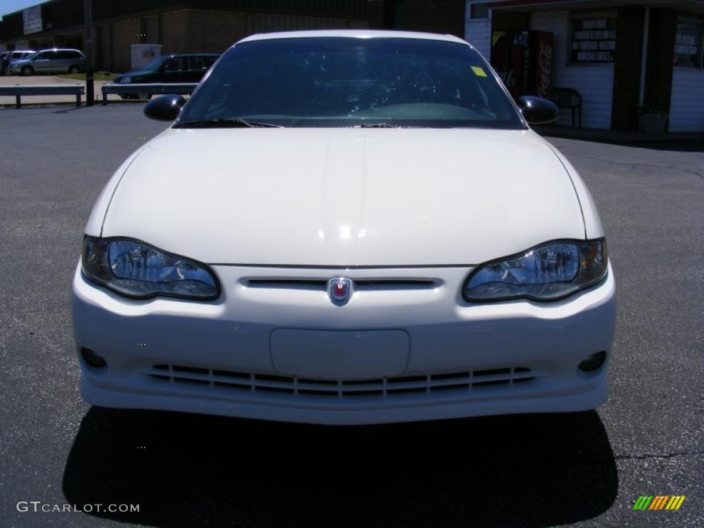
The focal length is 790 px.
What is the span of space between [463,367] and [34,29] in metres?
70.3

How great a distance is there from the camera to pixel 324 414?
8.50 ft

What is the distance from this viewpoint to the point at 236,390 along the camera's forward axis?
264 cm

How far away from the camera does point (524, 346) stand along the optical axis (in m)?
2.57

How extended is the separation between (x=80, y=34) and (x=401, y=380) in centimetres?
6239

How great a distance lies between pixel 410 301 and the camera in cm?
251

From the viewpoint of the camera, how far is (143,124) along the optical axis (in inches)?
685

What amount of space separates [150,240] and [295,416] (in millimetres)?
772

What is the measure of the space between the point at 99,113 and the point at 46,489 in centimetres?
1854

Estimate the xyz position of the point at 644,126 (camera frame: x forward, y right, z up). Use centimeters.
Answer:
(1719, 633, 297)

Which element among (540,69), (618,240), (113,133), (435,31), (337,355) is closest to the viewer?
(337,355)

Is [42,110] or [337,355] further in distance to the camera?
[42,110]

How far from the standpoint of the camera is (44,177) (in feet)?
32.6

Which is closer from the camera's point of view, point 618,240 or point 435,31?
point 618,240

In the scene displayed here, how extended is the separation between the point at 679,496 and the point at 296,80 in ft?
8.61

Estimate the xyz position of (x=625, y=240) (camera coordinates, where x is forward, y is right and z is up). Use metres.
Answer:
(6.77, 2.33, 0.20)

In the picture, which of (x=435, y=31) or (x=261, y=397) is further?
(x=435, y=31)

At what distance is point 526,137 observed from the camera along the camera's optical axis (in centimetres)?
361

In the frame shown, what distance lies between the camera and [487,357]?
2547mm

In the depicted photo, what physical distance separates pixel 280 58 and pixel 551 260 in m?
2.19

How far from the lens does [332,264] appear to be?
2.54 m

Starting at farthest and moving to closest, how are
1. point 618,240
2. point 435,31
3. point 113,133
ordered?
point 435,31, point 113,133, point 618,240

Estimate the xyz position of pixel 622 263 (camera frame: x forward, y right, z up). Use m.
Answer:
(5.99, 2.04, 0.00)
